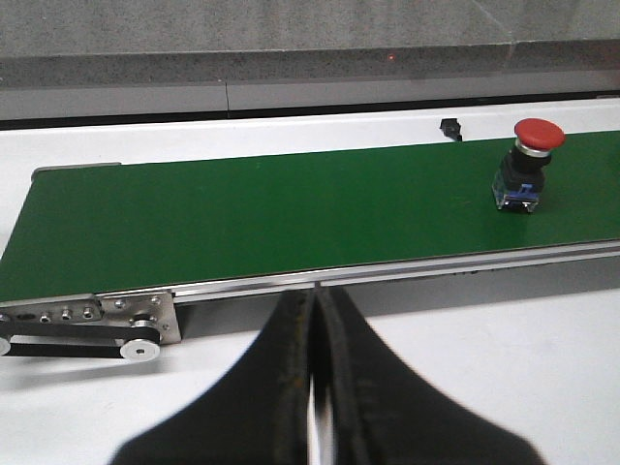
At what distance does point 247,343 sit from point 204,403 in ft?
1.122

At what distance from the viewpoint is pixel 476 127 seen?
2.107 ft

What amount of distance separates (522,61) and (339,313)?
638 mm

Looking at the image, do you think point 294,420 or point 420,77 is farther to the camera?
point 420,77

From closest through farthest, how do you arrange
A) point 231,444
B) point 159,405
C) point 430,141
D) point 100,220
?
point 231,444 → point 159,405 → point 100,220 → point 430,141

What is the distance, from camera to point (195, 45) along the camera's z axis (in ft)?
1.886

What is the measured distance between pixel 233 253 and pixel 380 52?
353 mm

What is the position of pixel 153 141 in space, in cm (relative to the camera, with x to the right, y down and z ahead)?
(-19.5, -8.6, 59.1)

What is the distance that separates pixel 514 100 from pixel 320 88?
0.939ft

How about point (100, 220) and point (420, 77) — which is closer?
point (100, 220)

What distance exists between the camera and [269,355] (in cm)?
8.6

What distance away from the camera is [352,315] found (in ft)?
0.330

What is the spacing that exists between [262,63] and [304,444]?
0.564m

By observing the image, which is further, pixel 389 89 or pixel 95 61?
pixel 389 89

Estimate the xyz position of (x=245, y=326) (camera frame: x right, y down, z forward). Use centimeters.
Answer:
(-5.6, 9.9, 40.6)

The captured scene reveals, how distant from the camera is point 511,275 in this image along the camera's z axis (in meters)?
0.456

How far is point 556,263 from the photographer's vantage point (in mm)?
404

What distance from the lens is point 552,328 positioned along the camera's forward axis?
413 millimetres

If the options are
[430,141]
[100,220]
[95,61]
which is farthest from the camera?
[430,141]

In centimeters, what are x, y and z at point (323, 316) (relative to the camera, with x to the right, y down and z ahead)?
(0.3, 2.3, 10.2)

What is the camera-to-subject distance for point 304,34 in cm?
60.9

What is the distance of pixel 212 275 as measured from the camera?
357mm

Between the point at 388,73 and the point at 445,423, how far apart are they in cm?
60.0
